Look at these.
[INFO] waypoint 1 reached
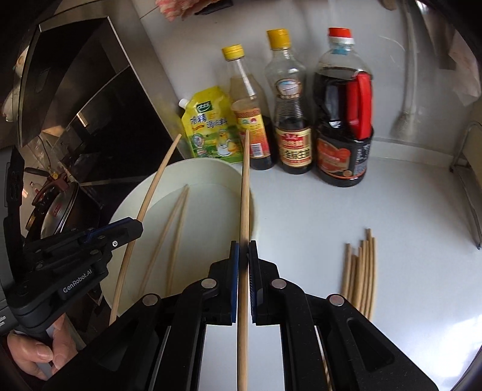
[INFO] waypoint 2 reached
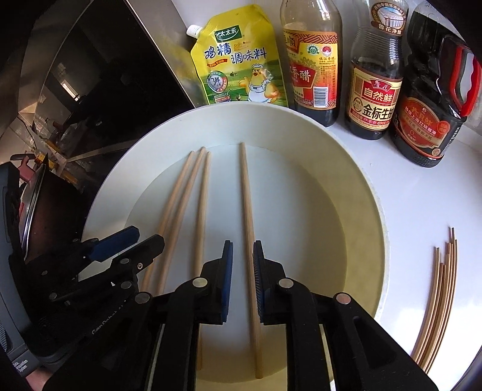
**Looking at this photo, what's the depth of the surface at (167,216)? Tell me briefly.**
7.8 inches, roughly.

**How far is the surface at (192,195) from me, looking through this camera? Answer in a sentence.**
It's roughly 7.9 inches from the lens.

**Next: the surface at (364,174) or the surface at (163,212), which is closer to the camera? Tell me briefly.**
The surface at (364,174).

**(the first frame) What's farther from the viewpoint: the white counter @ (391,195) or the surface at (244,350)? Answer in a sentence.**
I think the white counter @ (391,195).

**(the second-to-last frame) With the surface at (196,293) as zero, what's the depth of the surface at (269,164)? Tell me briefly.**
Roughly 11.7 inches farther from the camera.

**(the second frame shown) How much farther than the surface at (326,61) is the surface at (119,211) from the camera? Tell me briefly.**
Estimated 3.1 inches.

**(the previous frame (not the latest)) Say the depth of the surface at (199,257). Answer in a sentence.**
That's 10.4 inches.

